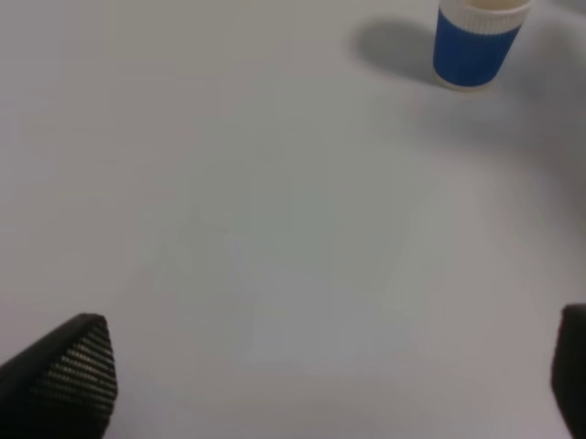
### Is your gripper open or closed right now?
My gripper is open, with its two fingers wide apart.

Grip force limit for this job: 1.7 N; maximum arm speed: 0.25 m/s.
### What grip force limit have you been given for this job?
1.7 N

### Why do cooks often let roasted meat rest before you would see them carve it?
Resting lets the juices settle back into the meat, so less runs out when it is cut.

### How far does the spot at 414,66 sit from the blue cup at 476,46 in m? Format: JSON
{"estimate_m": 0.076}

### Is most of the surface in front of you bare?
Yes, most of the surface is bare.

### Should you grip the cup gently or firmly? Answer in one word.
Gently

